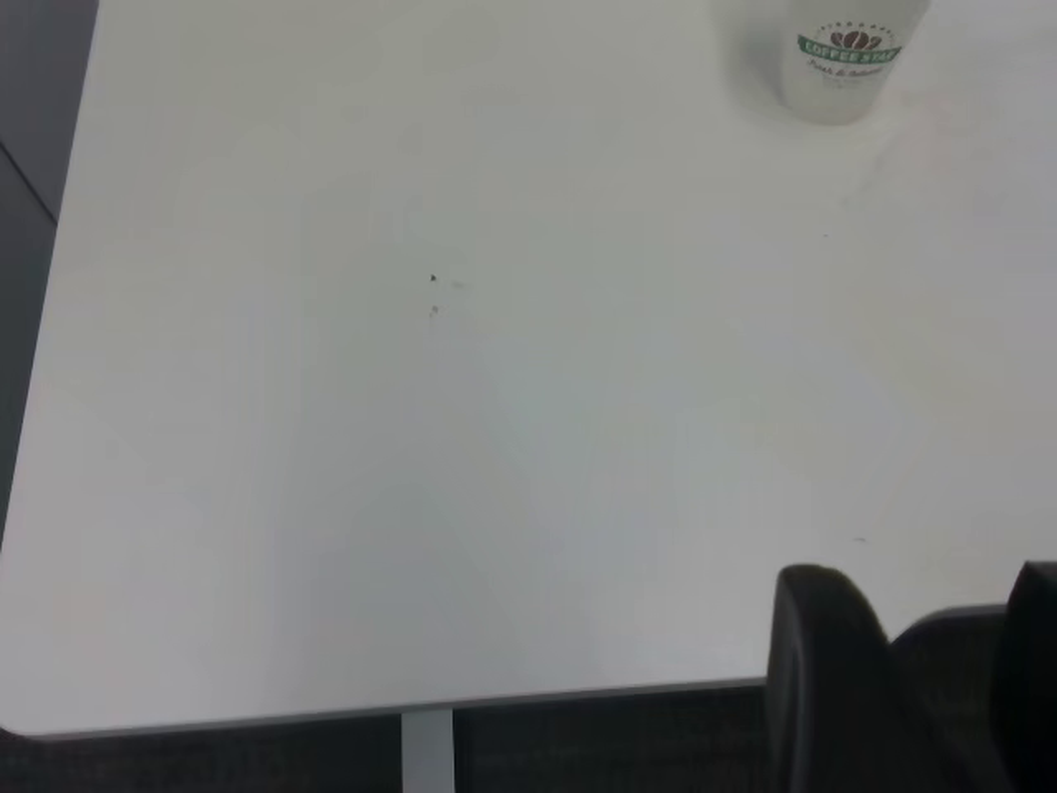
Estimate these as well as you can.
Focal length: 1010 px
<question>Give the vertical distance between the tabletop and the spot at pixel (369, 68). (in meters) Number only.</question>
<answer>0.000</answer>
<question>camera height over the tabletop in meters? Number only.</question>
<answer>0.468</answer>
